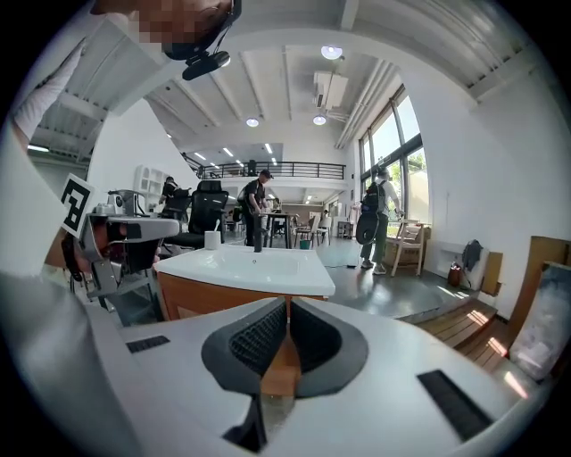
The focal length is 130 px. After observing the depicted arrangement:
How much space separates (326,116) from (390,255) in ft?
20.959

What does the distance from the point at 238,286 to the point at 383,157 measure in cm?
537.3

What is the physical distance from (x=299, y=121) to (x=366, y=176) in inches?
189.14

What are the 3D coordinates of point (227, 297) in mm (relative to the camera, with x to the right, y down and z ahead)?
(-185, 205, 355)

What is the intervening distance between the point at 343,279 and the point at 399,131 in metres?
4.360

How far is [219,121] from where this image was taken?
588.7 centimetres

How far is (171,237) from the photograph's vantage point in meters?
1.131

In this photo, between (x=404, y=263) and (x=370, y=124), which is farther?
(x=370, y=124)

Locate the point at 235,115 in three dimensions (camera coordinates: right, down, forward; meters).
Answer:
(-2.855, -6.054, 5.569)

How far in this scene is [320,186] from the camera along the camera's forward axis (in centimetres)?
669.1

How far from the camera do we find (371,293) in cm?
119.9

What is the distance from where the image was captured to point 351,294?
1.213m

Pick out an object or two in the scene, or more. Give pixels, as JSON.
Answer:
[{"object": "sink", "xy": [250, 265]}]

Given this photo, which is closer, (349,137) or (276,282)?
(276,282)

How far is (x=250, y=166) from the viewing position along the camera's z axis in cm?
688.2

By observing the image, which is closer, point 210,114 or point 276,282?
point 276,282

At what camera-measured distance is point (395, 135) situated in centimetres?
290.5

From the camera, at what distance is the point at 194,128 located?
5.808 metres
